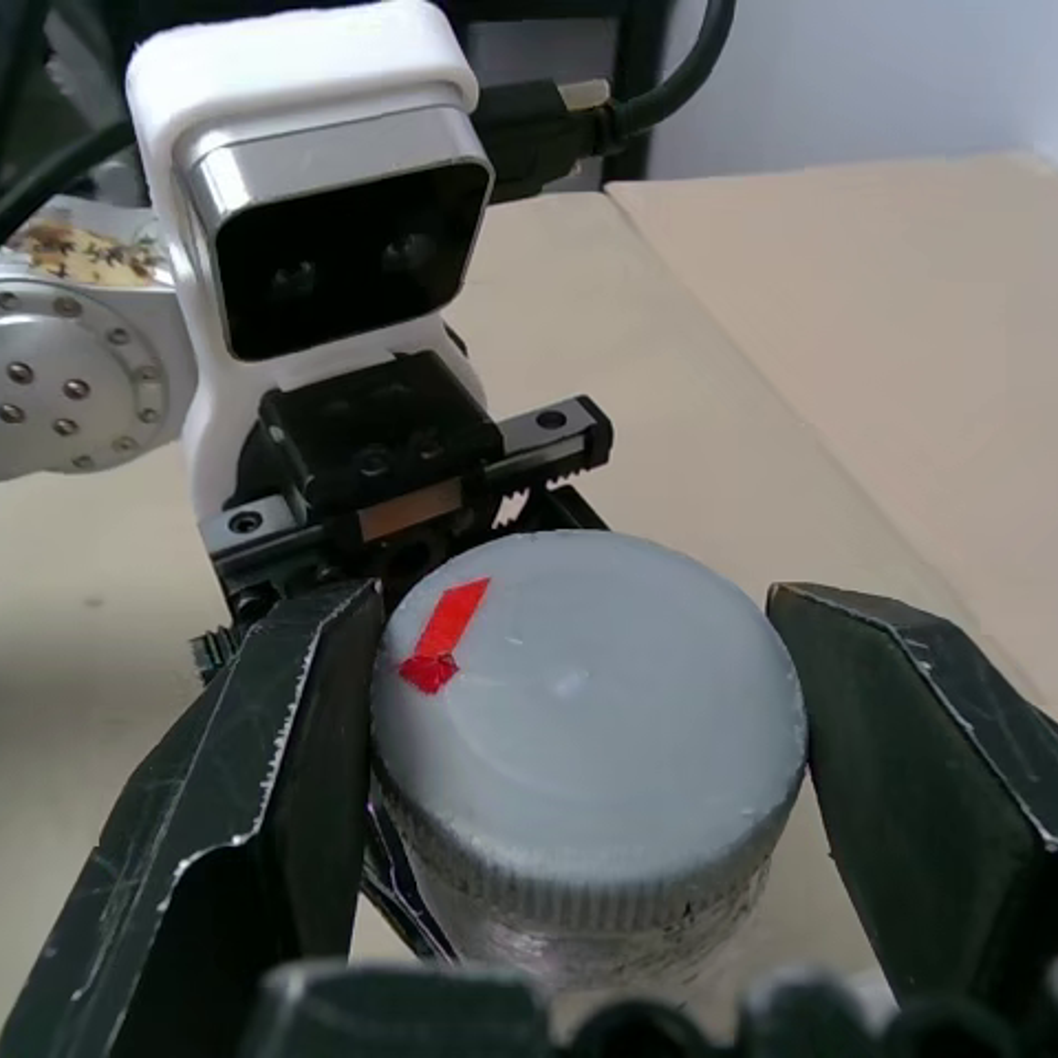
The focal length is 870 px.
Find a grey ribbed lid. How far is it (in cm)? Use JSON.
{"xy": [576, 728], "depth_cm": 8.6}
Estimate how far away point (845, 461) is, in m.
0.44
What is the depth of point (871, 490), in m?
0.43
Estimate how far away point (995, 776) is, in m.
0.06
